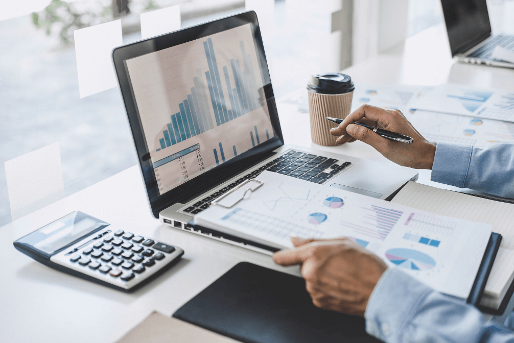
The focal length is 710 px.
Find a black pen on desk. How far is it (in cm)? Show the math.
Position in the image: (379, 132)
Opposite edges: (326, 118), (414, 141)
Apparent size = √((414 − 326)² + (141 − 118)²) = 91 px
Real size ≈ 12.1 cm
Distance = focal length × real size / apparent size = 710 × 12.1 / 91 = 94.4 cm
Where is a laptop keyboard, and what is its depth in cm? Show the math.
Position in the image: (284, 167)
Opposite edges: (182, 210), (350, 162)
Apparent size = √((350 − 182)² + (210 − 162)²) = 175 px
Real size ≈ 23.9 cm
Distance = focal length × real size / apparent size = 710 × 23.9 / 175 = 97.0 cm
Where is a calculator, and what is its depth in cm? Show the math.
Position in the image: (98, 251)
Opposite edges: (17, 240), (174, 263)
Apparent size = √((174 − 17)² + (263 − 240)²) = 159 px
Real size ≈ 18.0 cm
Distance = focal length × real size / apparent size = 710 × 18.0 / 159 = 80.4 cm
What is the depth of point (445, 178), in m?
0.96
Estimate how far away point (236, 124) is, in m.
0.97
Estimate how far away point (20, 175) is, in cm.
97.4
